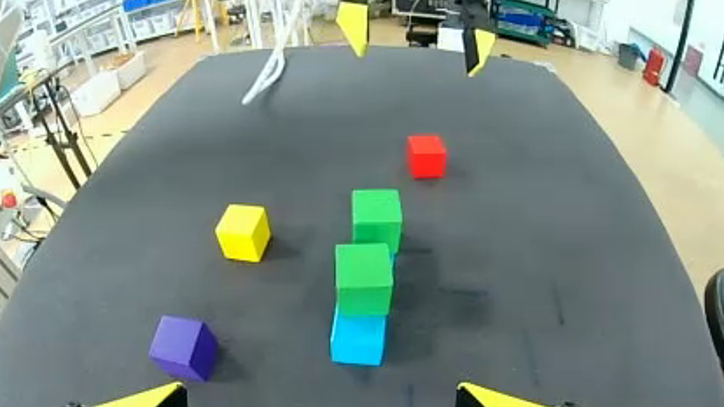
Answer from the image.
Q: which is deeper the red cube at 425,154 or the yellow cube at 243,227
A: the red cube
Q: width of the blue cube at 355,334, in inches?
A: about 1.2 inches
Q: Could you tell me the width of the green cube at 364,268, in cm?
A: about 2.9 centimeters
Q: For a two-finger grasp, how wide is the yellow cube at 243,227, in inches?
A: about 1.6 inches
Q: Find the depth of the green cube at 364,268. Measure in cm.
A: about 19.6 centimeters
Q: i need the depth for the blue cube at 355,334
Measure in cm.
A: about 20.8 centimeters
